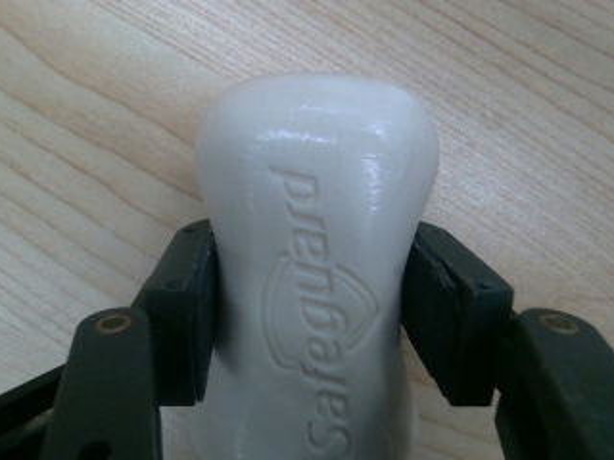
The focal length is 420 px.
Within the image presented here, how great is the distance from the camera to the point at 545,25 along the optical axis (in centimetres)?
10.5

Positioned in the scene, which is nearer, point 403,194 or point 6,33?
point 403,194

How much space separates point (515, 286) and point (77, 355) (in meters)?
0.102

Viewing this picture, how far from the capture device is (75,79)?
10.2 centimetres

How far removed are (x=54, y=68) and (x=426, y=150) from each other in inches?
3.69

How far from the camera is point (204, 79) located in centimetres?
10.3

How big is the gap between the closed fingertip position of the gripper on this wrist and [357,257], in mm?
38

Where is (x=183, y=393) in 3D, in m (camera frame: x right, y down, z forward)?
(-0.022, 0.029, 0.072)

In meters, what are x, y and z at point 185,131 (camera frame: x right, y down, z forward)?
(-0.031, -0.025, 0.105)

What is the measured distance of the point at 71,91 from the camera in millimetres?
102

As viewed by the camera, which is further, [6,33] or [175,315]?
[6,33]

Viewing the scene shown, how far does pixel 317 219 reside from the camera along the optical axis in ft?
0.242

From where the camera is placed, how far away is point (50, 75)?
0.334 feet

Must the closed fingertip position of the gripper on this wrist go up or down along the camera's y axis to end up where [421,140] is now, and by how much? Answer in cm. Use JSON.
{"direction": "up", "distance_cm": 2.3}

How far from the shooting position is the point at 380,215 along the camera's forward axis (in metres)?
0.076

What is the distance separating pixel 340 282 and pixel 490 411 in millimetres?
70

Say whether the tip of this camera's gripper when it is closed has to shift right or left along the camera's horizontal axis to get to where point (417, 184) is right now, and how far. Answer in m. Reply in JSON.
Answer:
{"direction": "right", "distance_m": 0.020}

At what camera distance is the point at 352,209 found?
0.074m

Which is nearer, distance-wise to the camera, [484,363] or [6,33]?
[484,363]

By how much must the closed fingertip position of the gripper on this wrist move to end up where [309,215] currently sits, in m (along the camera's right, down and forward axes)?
(0.000, -0.009, -0.039)

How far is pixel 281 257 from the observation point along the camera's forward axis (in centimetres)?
7.5

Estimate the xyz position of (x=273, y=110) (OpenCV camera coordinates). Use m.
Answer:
(-0.006, -0.021, 0.073)

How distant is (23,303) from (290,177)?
8.7cm

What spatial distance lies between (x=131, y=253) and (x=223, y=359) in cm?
4.4

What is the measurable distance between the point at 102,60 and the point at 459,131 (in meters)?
0.092
